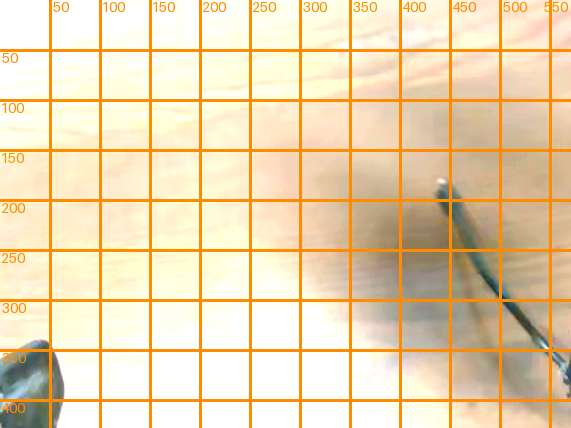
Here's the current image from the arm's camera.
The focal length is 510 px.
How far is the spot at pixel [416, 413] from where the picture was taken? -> 27.1 centimetres
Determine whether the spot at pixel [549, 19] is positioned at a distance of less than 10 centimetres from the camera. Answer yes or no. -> no
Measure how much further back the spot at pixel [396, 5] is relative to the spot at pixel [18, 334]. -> 5.8 centimetres
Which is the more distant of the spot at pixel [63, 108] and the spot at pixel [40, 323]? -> the spot at pixel [63, 108]
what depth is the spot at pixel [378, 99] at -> 35.5 centimetres
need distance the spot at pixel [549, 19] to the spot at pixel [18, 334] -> 42.4 centimetres
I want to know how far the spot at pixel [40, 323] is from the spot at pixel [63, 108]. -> 16.9 centimetres
